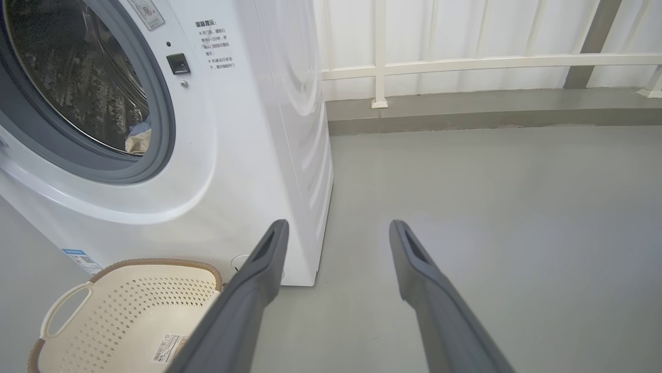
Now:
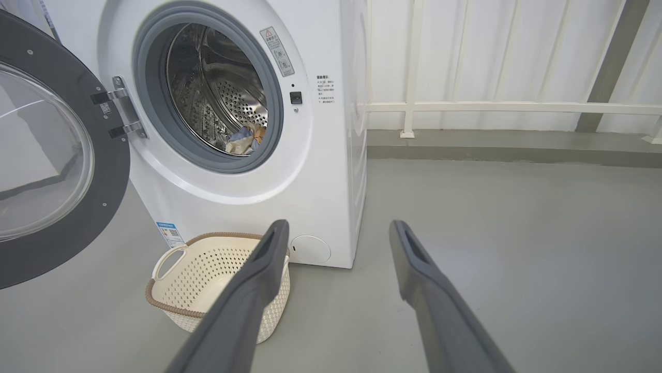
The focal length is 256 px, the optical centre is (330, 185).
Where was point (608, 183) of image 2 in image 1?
[606, 145]
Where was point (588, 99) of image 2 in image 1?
[582, 50]
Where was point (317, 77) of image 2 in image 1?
[197, 25]
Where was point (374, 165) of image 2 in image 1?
[342, 144]
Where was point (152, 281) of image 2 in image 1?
[40, 341]
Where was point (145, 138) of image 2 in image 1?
[2, 146]
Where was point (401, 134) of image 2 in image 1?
[373, 104]
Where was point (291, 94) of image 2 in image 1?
[171, 59]
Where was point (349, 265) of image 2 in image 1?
[310, 282]
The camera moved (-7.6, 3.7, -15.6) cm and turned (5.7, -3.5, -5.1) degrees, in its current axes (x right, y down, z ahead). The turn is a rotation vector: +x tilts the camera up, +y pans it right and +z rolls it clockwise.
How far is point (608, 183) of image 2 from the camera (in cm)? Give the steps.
Match in image 1: (606, 145)
Lens distortion: too large to triangulate
Estimated depth ≈ 90.3 cm
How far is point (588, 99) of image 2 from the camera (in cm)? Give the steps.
Match in image 1: (582, 50)
Lens distortion: too large to triangulate
Estimated depth ≈ 105.8 cm
